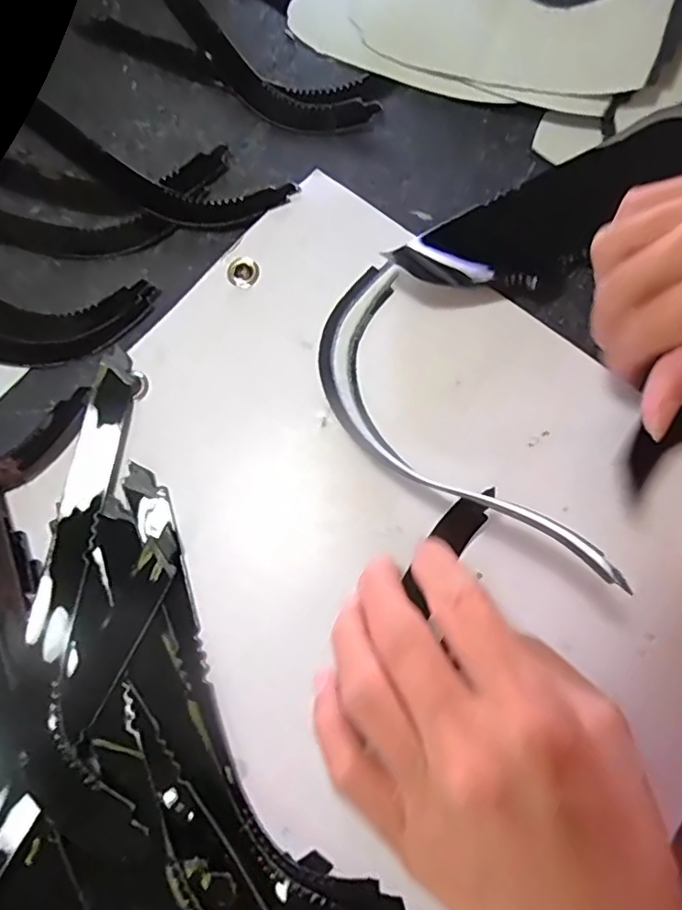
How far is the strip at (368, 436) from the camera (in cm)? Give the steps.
Edge pixels: (386, 259), (628, 594)
True size ≈ 18.9 cm
Size in pixels = √((628 − 386)² + (594 − 259)²) = 413 px
Focal length ≈ 570 px
Depth = focal length × true size ÷ size in pixels = 570 × 18.9 ÷ 413 = 26.1 cm
